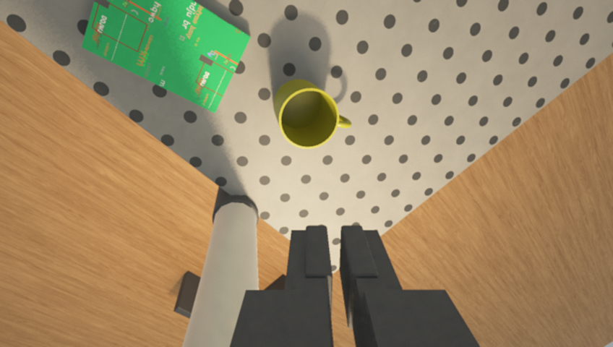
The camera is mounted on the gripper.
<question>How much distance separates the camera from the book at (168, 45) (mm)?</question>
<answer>390 mm</answer>
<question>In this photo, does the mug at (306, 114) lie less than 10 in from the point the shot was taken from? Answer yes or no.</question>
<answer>no</answer>
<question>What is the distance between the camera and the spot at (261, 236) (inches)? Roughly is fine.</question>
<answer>58 in</answer>
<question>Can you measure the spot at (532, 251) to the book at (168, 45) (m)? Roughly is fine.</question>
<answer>2.51 m</answer>
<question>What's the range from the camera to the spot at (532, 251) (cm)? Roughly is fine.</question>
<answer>196 cm</answer>
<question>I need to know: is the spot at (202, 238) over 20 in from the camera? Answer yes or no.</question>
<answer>yes</answer>
